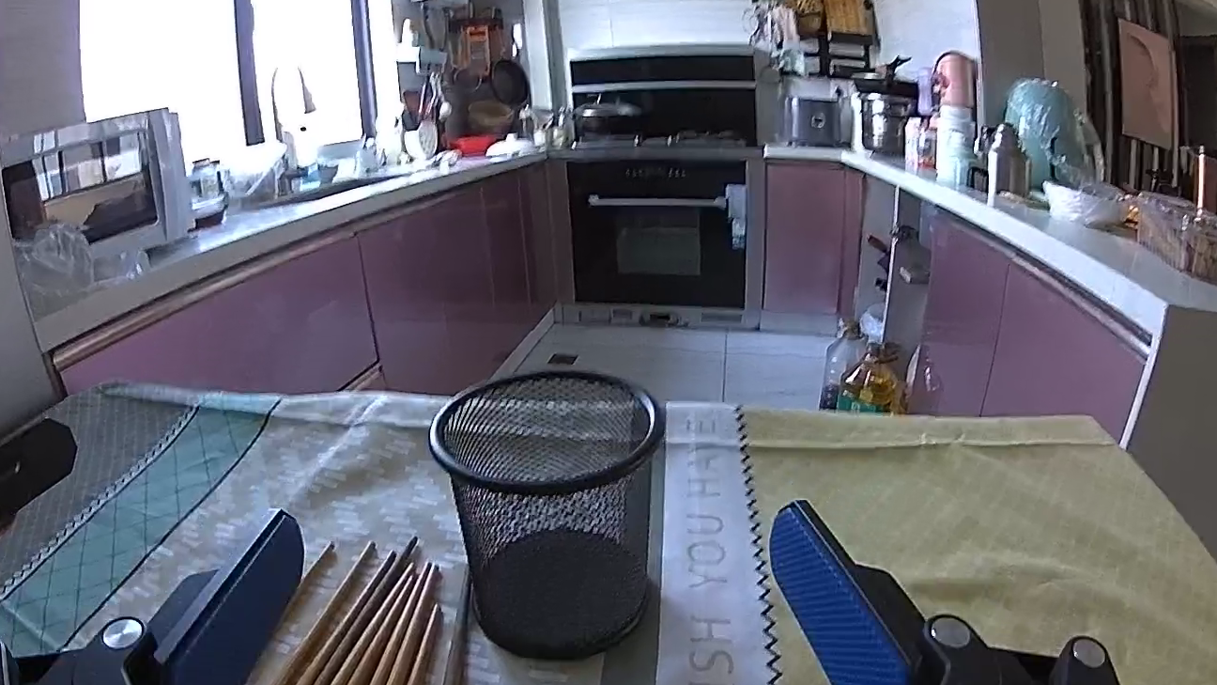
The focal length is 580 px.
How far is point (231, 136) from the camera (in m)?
1.568
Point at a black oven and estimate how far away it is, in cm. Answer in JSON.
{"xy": [656, 248], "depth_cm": 236.7}
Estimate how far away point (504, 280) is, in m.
2.021
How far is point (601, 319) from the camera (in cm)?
256.8
